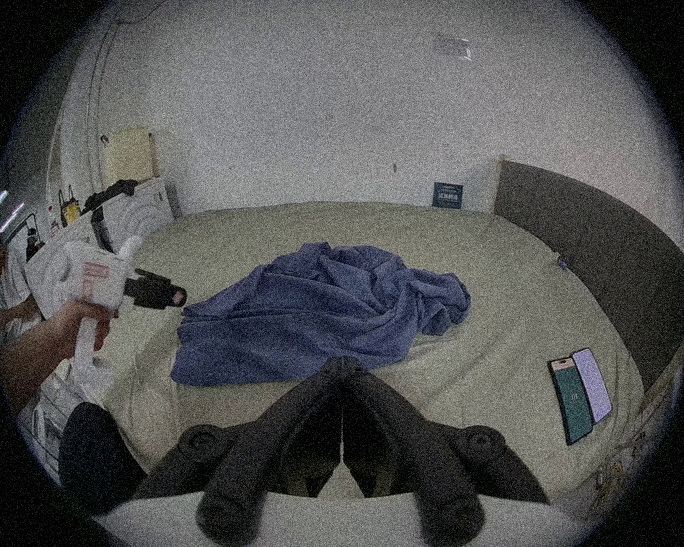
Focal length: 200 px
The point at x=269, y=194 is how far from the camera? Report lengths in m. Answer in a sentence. The depth is 1.117m.
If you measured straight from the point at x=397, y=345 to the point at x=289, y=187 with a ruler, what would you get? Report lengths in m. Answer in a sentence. It comes to 1.082m.
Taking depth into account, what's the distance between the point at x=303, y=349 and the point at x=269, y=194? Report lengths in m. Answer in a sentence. That's roughly 1.093m.
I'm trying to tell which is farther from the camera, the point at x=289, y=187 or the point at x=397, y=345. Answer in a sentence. It's the point at x=289, y=187.
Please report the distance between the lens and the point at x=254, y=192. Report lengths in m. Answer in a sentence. That's 1.120m.
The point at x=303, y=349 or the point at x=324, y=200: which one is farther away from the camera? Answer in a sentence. It would be the point at x=324, y=200.
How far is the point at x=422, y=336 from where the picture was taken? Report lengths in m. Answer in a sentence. The point at x=422, y=336 sits about 0.295m away.
